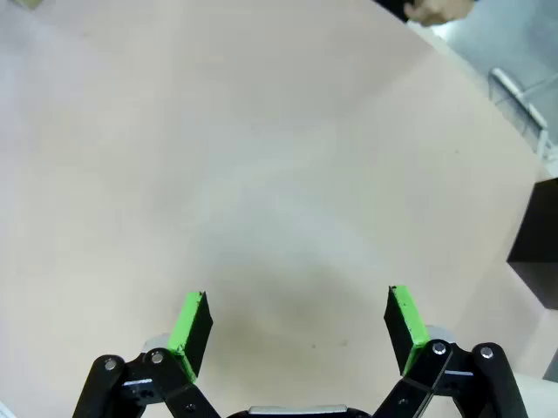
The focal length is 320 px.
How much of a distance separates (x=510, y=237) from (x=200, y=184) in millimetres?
318

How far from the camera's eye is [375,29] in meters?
0.28

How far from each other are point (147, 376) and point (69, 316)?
19.9 cm

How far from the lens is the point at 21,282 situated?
217 mm

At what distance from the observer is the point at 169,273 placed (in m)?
0.24

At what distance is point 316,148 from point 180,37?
6.63 inches

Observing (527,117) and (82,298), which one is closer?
(82,298)

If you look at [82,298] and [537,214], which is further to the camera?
[537,214]

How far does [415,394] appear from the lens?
0.07 meters

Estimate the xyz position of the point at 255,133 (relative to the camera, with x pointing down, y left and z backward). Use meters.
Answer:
(-0.068, 0.020, -0.255)

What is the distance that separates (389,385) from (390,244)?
131 mm

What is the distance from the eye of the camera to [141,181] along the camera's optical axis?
0.24 m

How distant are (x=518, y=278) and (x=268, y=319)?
27.7 centimetres

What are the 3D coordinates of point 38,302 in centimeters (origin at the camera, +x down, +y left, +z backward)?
(7.8, 21.6, -21.8)

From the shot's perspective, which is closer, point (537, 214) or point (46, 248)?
point (46, 248)

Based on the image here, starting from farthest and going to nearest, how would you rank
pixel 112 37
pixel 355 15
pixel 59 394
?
pixel 355 15 → pixel 112 37 → pixel 59 394

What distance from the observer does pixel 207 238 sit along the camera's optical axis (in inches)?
9.54

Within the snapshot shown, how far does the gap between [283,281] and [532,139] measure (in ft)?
6.05

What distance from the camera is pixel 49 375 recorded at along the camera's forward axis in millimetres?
211

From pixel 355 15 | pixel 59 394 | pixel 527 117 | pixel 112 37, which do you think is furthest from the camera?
pixel 527 117

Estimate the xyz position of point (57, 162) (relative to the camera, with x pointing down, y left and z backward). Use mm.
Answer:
(-48, 199, -232)

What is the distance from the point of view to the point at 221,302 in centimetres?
23.9

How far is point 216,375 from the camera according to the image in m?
0.23
